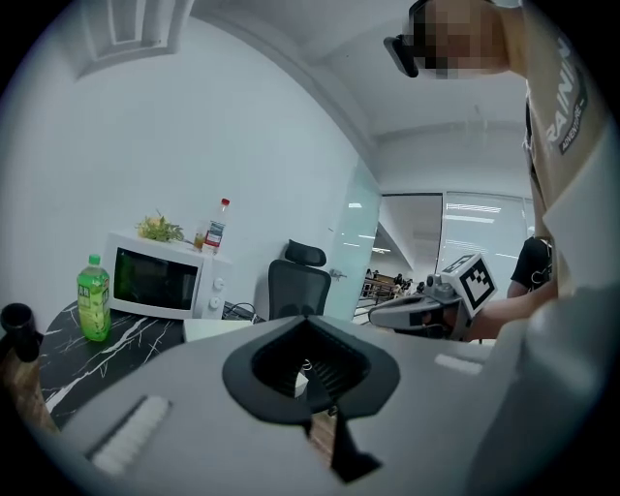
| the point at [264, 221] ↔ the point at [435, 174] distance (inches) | 95 |
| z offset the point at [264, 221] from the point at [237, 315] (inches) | 13 |
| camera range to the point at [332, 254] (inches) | 58 |
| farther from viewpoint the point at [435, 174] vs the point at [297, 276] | point at [435, 174] |
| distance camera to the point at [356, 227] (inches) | 68 |
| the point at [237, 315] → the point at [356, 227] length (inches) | 61 |
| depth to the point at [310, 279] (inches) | 42 |
